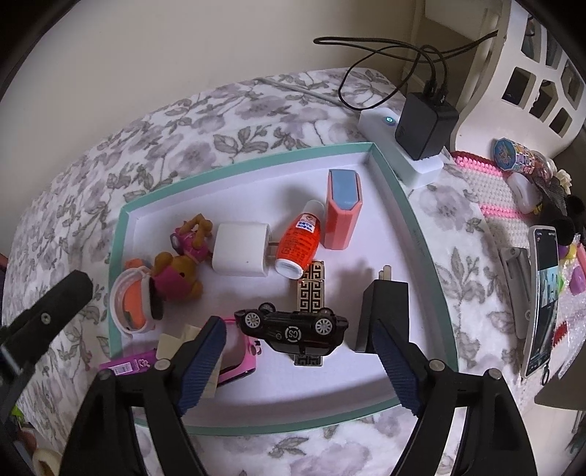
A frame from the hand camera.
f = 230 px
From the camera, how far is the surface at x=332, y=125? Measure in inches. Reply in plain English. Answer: The distance from the camera to the surface at x=332, y=125 is 10.0 in.
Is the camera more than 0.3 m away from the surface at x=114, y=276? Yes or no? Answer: No.
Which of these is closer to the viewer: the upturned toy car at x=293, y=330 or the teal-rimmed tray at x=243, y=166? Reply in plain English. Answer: Of the upturned toy car at x=293, y=330 and the teal-rimmed tray at x=243, y=166, the one in front from the camera's view is the upturned toy car.
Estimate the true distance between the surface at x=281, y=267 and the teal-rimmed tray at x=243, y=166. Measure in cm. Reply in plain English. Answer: The estimated distance from the teal-rimmed tray at x=243, y=166 to the surface at x=281, y=267 is 11.6 cm.
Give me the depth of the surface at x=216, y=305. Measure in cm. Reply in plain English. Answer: In this image, the depth of the surface at x=216, y=305 is roughly 18.4 cm.
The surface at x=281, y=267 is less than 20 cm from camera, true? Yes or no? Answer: Yes.
